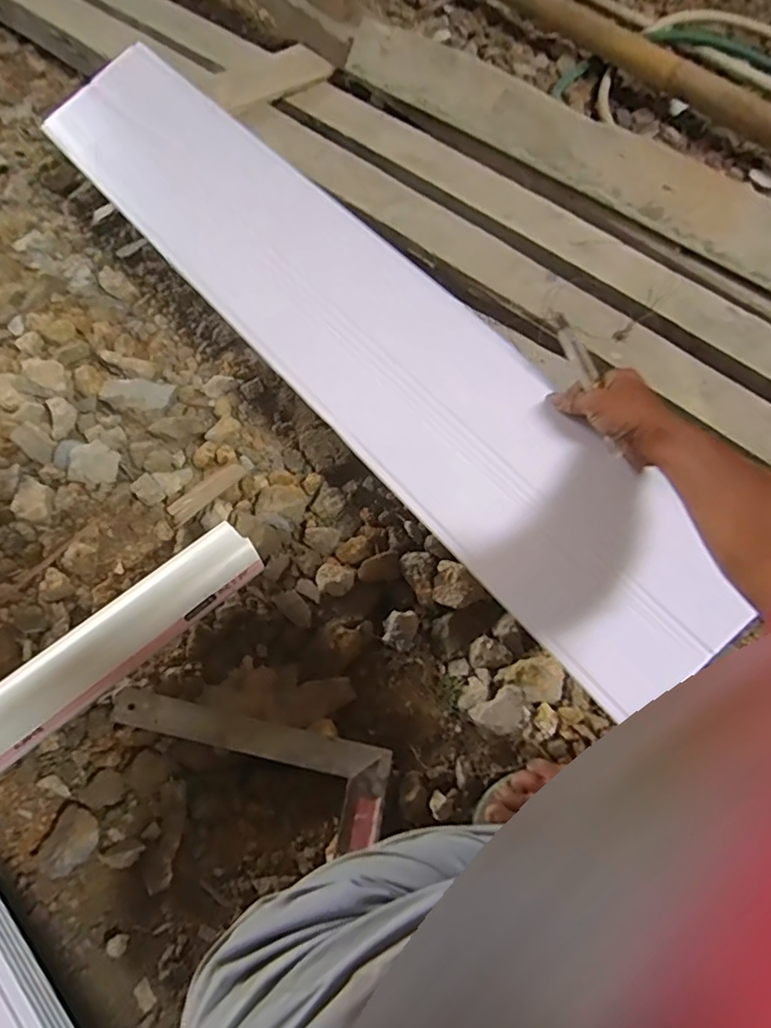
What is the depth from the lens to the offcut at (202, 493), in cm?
78.9
